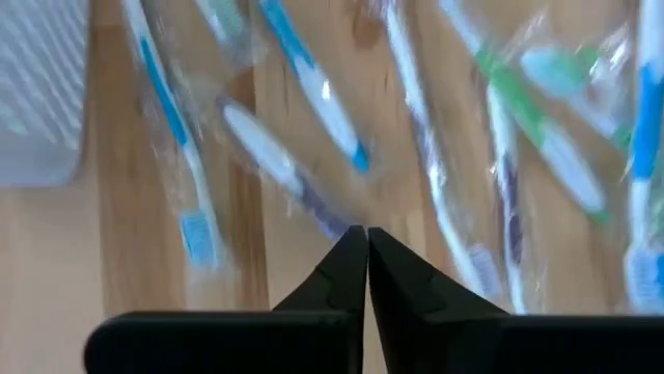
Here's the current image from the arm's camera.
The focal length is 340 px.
the white basket @ 42,94 side-to-side offset from the fingertips = Left by 14cm
in-plane offset from the tool axis to the wrapped toothbrushes @ 323,95 = Left by 2cm, then up by 4cm
fingers to the wrapped toothbrushes @ 323,95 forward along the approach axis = 9cm
